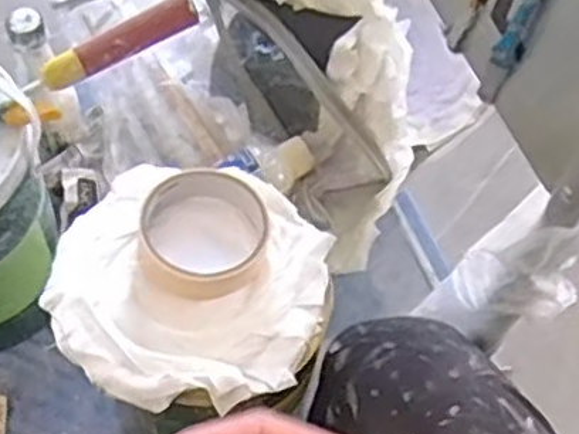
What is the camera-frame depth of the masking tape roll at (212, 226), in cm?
57.0
